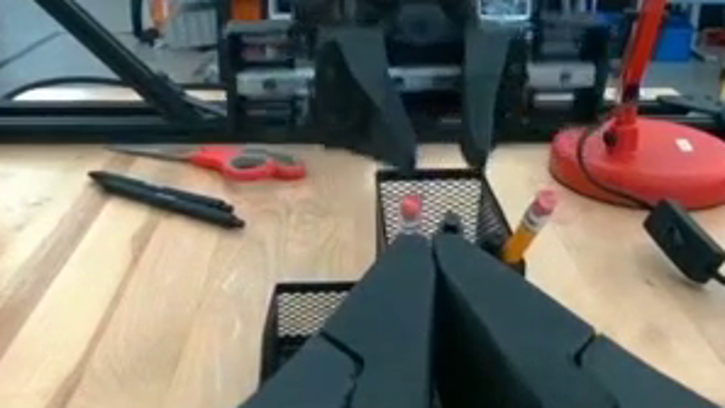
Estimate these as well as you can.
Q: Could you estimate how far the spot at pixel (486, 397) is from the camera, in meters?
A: about 0.077 m
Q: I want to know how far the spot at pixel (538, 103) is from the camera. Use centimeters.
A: about 38.8 cm
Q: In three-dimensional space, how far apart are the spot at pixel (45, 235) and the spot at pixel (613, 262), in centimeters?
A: about 39.1 cm
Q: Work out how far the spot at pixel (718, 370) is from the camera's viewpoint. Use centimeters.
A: about 42.1 cm
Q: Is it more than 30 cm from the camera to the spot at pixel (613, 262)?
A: yes
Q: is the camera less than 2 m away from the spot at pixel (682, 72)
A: no
